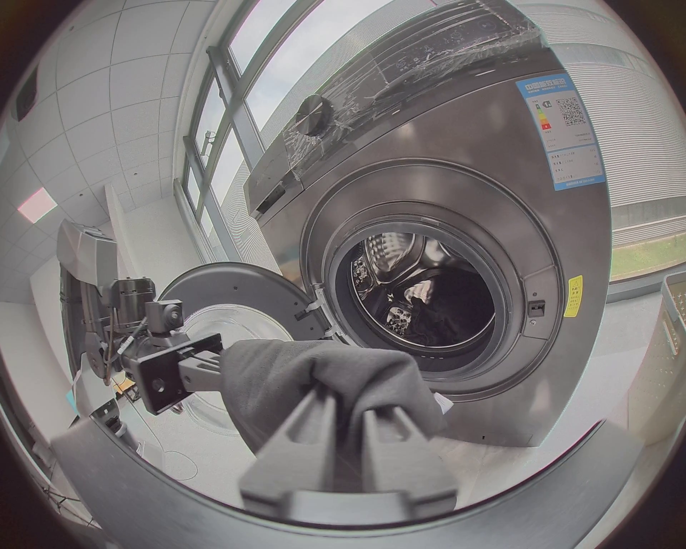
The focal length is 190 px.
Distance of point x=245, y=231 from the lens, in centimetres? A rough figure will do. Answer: It's 193 centimetres away.
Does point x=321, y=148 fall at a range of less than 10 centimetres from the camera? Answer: No
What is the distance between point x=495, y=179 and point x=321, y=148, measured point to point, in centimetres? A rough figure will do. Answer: Roughly 21 centimetres in a straight line.
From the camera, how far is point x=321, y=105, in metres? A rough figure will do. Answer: 0.19 metres.
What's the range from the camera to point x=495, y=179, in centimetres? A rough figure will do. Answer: I'd estimate 14 centimetres.
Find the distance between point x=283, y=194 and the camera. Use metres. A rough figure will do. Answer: It's roughly 0.32 metres from the lens.
